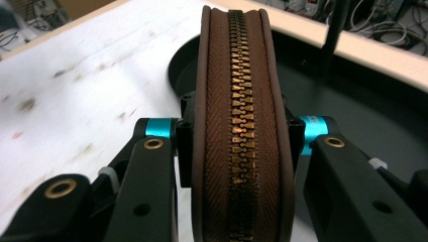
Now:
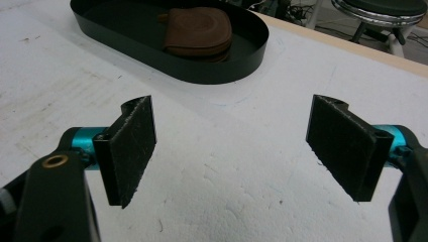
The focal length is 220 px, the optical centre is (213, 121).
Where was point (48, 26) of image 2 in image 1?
[142, 95]
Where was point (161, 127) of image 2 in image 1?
out of view
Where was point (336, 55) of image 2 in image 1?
out of view
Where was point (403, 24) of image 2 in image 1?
out of view
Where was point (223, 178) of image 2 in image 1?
out of view
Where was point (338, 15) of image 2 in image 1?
out of view
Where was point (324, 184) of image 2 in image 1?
out of view
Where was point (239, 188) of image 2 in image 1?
out of view
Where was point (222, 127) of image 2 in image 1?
out of view
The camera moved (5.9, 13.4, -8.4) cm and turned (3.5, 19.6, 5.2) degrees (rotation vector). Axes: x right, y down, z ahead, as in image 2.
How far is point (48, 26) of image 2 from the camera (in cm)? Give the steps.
In image 1: (142, 95)
Lens distortion: small
Corrected for the turn = (142, 95) rotated by (-3.5, -19.6, -5.2) degrees = (43, 117)
Shift in y = 117 - 26 = 91 px
Pixels from centre = 117 - 121 = -4 px
Depth = (focal length · move down - pixels from centre · move ahead) / shift = (220 · 13.4 - (-4) · (-8.4)) / 91 = (2948 - 33.6) / 91 = 2914.4 / 91 = 32.0 cm
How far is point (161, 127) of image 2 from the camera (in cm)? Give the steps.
In image 1: out of view, so can't triangulate
Depth ≈ 20.2 cm
